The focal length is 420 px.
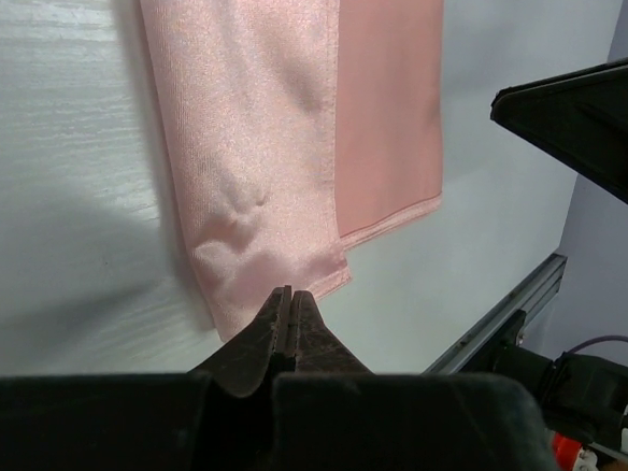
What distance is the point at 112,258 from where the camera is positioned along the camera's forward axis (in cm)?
13.6

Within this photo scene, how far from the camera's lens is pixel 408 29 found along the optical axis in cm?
22.0

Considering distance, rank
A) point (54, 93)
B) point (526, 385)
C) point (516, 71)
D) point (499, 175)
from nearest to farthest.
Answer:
point (54, 93), point (516, 71), point (499, 175), point (526, 385)

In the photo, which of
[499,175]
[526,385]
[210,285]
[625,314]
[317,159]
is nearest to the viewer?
[210,285]

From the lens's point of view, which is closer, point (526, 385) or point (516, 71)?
point (516, 71)

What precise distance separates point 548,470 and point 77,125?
0.435 ft

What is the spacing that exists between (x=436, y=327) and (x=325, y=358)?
1.000ft

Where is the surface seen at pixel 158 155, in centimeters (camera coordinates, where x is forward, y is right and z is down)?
(14.0, -5.2, -2.7)

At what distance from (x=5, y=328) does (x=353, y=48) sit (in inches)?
6.70

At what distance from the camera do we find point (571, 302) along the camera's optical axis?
0.720 metres

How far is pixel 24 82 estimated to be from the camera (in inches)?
4.25

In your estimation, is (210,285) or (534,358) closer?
(210,285)

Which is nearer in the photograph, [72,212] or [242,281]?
[72,212]

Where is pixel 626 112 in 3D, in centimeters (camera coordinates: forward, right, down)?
(18.5, 13.6, -5.4)

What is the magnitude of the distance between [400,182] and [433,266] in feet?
0.337

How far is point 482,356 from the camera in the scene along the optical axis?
46.8cm

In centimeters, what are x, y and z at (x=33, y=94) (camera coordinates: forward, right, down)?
(11.0, -7.4, -3.7)

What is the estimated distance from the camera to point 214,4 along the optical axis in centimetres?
13.3

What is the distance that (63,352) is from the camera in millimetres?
132

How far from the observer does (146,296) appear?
0.149 meters

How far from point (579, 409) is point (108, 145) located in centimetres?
48.3

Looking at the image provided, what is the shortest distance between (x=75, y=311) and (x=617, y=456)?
49.6 centimetres

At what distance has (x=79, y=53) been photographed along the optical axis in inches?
4.55
